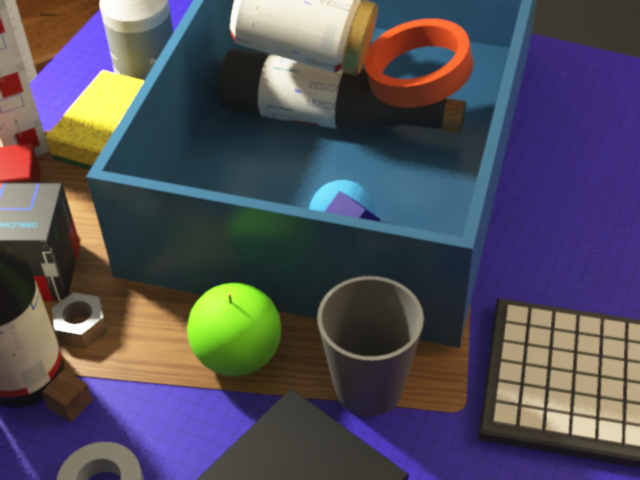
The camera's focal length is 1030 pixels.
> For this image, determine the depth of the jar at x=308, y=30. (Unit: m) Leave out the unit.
0.879
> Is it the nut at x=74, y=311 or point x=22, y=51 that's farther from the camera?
point x=22, y=51
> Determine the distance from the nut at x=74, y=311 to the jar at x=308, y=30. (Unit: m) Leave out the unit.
0.307
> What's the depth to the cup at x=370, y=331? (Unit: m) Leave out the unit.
0.792
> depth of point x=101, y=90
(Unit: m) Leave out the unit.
1.003
